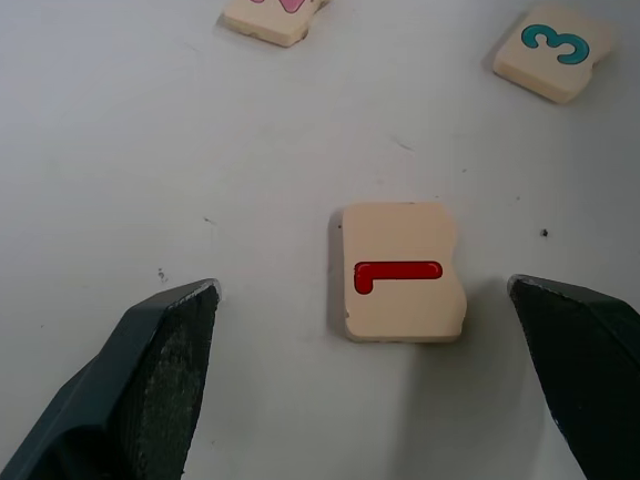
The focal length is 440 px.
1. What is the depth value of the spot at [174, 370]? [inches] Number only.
2.9
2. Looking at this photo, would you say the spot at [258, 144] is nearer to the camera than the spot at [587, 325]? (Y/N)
N.
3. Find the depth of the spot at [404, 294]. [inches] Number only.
4.0
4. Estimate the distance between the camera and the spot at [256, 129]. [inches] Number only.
5.0
